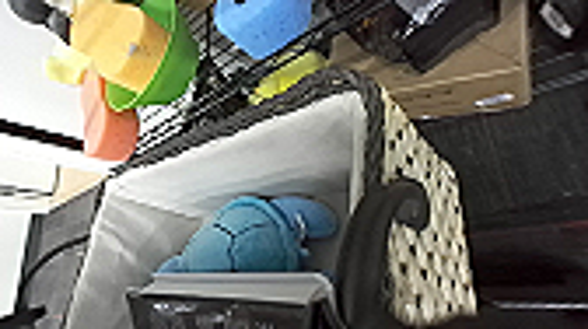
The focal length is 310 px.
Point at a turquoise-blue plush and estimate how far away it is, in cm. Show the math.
Location: (260, 26)
Opposite edges: (218, 29), (302, 29)
Span in pixels = 302 − 218 = 84 px
True span ≈ 10.3 cm
Distance from the camera = focal length × true span / span in pixels = 310 × 10.3 / 84 = 38.0 cm
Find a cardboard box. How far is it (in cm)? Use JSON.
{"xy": [477, 82], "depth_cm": 46.3}
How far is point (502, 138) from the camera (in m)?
0.71
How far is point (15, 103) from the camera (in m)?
1.13
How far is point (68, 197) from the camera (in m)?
2.37
